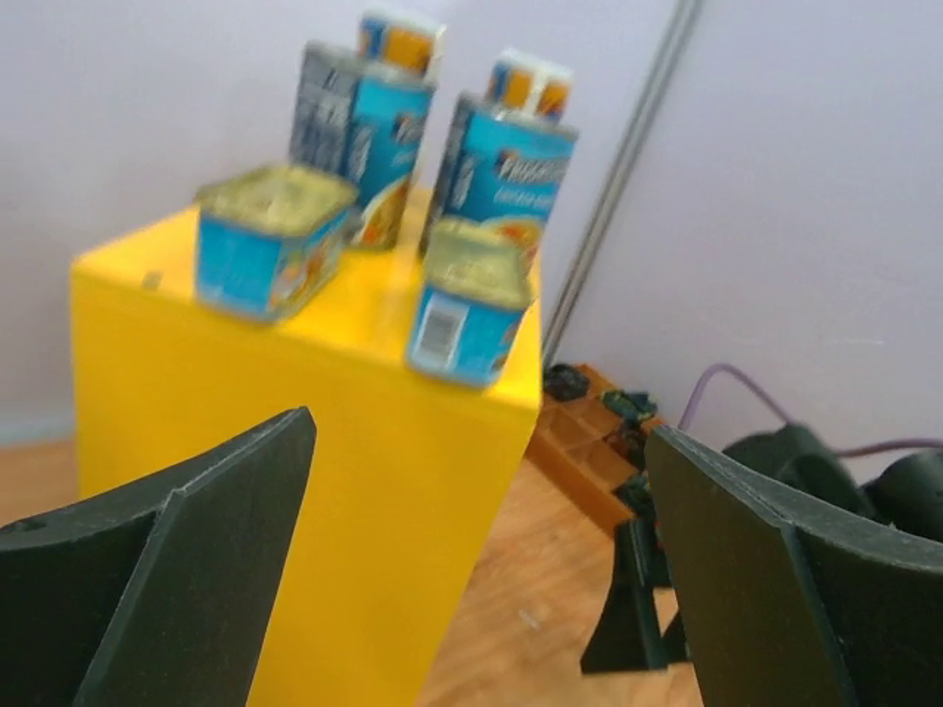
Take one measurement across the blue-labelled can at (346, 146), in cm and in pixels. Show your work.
Real span ≈ 7.8 cm
Edge pixels: (292, 133), (414, 163)
Span in pixels = sqrt((414 - 292)^2 + (163 - 133)^2) = 126 px
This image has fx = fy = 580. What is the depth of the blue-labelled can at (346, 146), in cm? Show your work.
Depth = focal length * real span / span in pixels = 580 * 7.8 / 126 = 35.9 cm
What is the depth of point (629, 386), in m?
1.015
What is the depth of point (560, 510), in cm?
76.3
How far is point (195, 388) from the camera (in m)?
0.292
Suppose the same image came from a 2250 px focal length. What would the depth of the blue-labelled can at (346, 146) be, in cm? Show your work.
Depth = focal length * real span / span in pixels = 2250 * 7.8 / 126 = 139.3 cm
